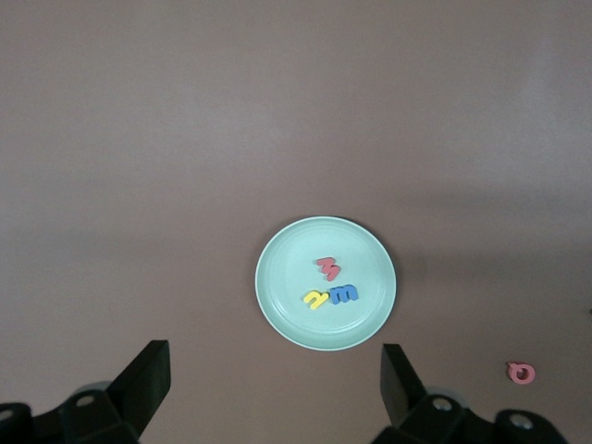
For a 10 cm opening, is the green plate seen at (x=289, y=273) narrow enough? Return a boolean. False
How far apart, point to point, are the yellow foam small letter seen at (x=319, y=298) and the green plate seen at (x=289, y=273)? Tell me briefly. Straight line: 5.8 cm.
